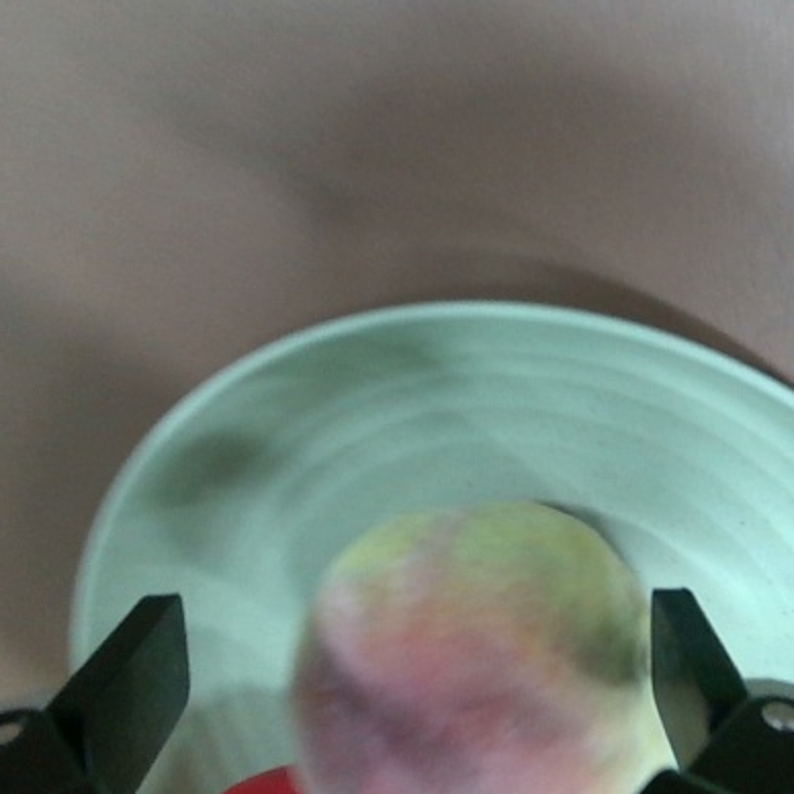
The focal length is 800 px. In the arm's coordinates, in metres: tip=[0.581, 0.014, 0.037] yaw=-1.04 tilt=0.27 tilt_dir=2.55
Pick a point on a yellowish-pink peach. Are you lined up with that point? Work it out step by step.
Yellowish-pink peach: at (481, 653)
Where the gripper would land: (421, 616)
Offset right in the picture ≈ 0.014 m
Offset up in the picture ≈ -0.001 m
Picture right, in the arm's axes = (cos(yaw), sin(yaw)) = (cos(-1.04), sin(-1.04)) = (0.506, -0.862)
Picture up, in the arm's axes = (-sin(yaw), cos(yaw)) = (0.862, 0.506)
Move = offset right × picture right + offset up × picture up = 0.014 × (0.506, -0.862) + (-0.001) × (0.862, 0.506) = (0.006, -0.013) m
New position = tip + move = (0.581, 0.014) + (0.006, -0.013) = (0.587, 0.001) m
Distance to move = √(0.006² + (-0.013)²) = 0.014 m
Lined up (within 0.02 m)? 0.014 < 0.02, so yes
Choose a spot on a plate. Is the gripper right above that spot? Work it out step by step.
Plate: at (733, 447)
Where the gripper would land: (421, 616)
Offset right in the picture ≈ 0.062 m
Offset up in the picture ≈ 0.029 m
Picture right, in the arm's axes = (cos(yaw), sin(yaw)) = (cos(-1.04), sin(-1.04)) = (0.506, -0.862)
Picture up, in the arm's axes = (-sin(yaw), cos(yaw)) = (0.862, 0.506)
Move = offset right × picture right + offset up × picture up = 0.062 × (0.506, -0.862) + 0.029 × (0.862, 0.506) = (0.056, -0.039) m
New position = tip + move = (0.581, 0.014) + (0.056, -0.039) = (0.637, -0.025) m
Distance to move = √(0.056² + (-0.039)²) = 0.068 m
Lined up (within 0.02 m)? 0.068 ≥ 0.02, so no
